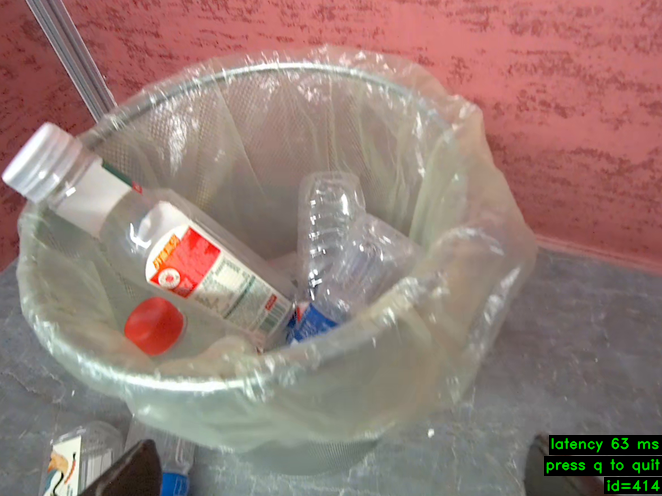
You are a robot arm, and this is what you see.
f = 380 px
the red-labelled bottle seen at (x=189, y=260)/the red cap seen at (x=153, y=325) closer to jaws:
The red cap.
